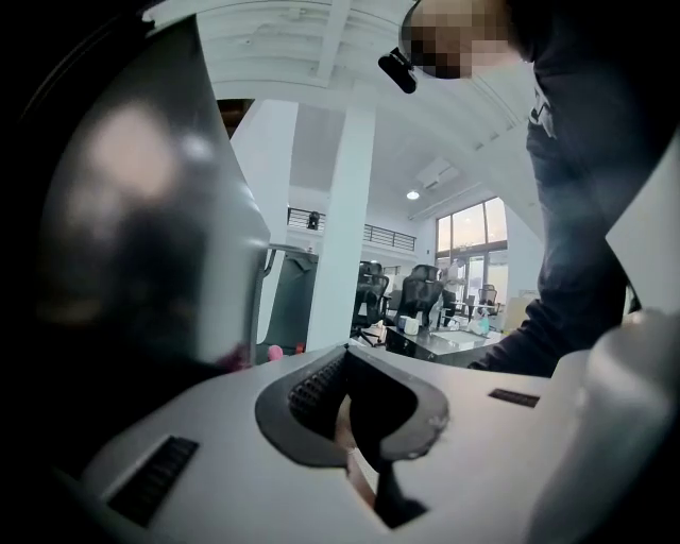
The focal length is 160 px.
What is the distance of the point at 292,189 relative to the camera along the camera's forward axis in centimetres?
646.2

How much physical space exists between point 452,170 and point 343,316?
621.5 cm

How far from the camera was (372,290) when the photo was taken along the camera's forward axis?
1950 mm

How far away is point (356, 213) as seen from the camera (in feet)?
2.945

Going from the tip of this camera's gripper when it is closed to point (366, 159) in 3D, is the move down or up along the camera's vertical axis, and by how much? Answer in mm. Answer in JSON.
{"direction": "up", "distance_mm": 759}

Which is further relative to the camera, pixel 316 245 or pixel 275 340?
pixel 316 245

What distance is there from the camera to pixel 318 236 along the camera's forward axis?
6.809 metres

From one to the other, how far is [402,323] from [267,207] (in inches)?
91.04

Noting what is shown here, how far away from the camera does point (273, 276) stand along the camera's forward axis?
121.6 centimetres

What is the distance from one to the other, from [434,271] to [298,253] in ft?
4.599

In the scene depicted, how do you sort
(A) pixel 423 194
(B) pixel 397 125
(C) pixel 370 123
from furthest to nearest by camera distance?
(A) pixel 423 194
(B) pixel 397 125
(C) pixel 370 123

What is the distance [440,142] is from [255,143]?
1890 mm

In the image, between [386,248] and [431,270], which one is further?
[386,248]

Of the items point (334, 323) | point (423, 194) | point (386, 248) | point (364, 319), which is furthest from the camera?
point (386, 248)

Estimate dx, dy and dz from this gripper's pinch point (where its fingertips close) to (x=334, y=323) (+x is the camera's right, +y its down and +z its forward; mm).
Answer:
(-58, 255, 731)

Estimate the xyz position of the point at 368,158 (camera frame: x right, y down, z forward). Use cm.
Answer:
(16.4, -71.9, 93.9)

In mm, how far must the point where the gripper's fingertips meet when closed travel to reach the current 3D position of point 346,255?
772

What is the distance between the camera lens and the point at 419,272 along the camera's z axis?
1623mm

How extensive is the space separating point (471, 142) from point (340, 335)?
250.5 cm

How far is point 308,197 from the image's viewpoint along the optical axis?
6.596 meters

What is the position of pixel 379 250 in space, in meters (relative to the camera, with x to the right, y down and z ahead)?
(1.610, -0.742, 6.937)

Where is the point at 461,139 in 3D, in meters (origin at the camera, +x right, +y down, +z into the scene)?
(1.370, -1.478, 1.300)

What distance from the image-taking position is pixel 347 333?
0.858 m

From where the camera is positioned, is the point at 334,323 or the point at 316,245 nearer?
the point at 334,323

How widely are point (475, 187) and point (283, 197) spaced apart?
601.6 centimetres

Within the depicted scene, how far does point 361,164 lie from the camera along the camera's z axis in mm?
925

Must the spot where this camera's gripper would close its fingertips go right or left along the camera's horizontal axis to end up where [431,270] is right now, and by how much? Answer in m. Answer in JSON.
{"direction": "right", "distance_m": 0.948}
